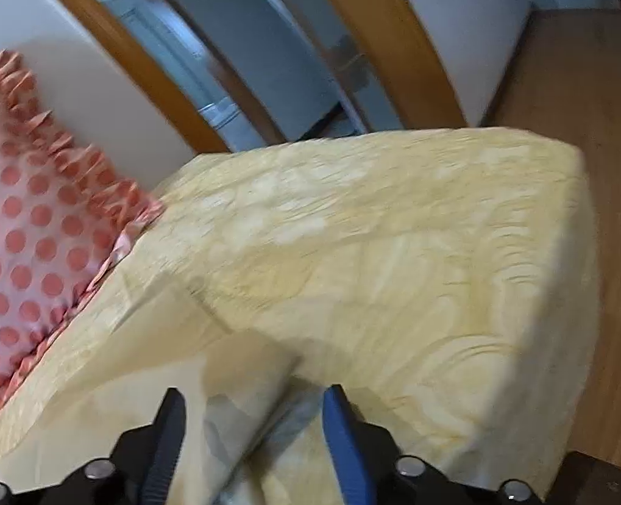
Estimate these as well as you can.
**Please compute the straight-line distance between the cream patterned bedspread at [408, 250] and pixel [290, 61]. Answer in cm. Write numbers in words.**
two hundred sixty-nine centimetres

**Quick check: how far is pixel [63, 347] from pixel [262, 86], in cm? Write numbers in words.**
two hundred thirty-seven centimetres

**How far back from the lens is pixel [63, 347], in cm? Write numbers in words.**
thirty centimetres

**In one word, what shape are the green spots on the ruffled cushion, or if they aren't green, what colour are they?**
Red

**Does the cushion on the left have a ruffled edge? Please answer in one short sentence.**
Yes, the cushion has a ruffled edge.

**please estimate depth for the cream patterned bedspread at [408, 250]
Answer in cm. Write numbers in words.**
sixteen centimetres

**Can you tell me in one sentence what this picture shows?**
A gripper with two dark fingers is held over a piece of furniture draped in a pale yellow patterned cover, with a folded beige cloth and a ruffled pink cushion on it and a wooden-framed glass panel behind.

